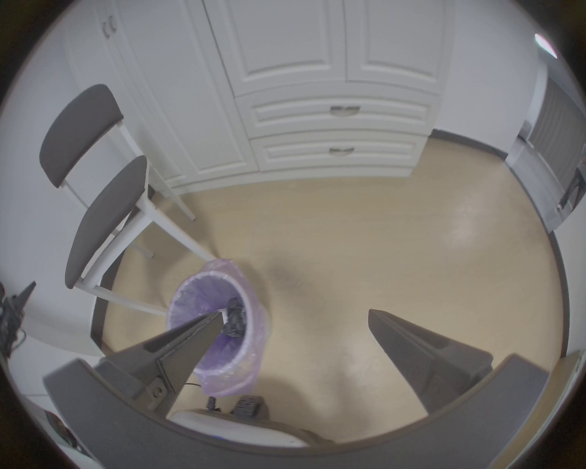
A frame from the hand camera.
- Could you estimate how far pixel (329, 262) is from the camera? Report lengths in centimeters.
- 56 centimeters.
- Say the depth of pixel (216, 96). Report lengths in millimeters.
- 435 millimeters.
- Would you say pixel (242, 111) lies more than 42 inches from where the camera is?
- No.
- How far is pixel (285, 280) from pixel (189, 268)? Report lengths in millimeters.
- 452 millimeters.
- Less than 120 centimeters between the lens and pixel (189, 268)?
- Yes.
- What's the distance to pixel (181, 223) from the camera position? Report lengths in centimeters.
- 78 centimeters.
